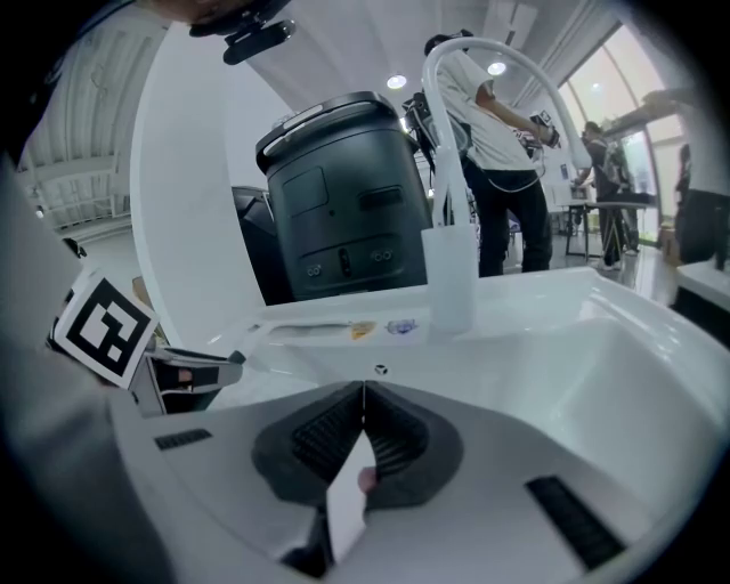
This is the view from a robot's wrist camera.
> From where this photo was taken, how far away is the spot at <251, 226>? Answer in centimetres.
69.6 cm
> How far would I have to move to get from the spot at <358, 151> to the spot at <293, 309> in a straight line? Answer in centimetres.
46.2 cm
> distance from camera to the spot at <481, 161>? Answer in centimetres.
48.6 cm
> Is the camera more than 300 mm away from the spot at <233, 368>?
no
